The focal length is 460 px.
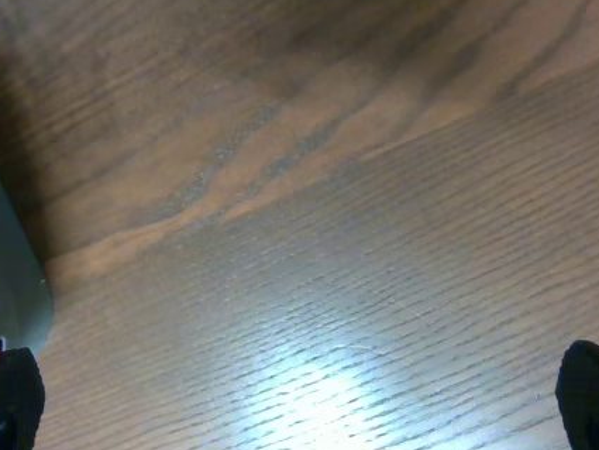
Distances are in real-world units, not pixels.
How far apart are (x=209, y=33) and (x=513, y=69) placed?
14.4cm

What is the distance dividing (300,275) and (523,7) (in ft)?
0.520

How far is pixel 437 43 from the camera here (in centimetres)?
20.4

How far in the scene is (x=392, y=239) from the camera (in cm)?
21.6

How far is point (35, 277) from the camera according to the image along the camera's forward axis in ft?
0.791

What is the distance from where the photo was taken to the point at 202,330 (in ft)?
0.784

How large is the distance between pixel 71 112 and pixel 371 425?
222mm

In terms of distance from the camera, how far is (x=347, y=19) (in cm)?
21.0

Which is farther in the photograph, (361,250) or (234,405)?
(234,405)

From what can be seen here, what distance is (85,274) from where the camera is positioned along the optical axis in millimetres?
249

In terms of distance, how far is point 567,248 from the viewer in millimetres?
202

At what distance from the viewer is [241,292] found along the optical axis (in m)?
0.233

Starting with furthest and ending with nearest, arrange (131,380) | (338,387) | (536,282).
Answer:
1. (131,380)
2. (338,387)
3. (536,282)

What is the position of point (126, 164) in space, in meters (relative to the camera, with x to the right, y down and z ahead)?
(-0.089, -0.031, 0.238)

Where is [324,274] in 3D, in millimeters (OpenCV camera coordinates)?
(13, 24, 224)

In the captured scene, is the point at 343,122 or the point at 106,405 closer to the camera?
the point at 343,122

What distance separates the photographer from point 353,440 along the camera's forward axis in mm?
230

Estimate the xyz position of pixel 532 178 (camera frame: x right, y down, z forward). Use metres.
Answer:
(0.105, -0.021, 0.202)

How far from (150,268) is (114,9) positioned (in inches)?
5.26

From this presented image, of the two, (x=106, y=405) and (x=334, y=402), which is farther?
(x=106, y=405)

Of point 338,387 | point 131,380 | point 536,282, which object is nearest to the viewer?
point 536,282

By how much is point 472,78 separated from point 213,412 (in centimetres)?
20.9

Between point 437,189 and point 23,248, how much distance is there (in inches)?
8.34
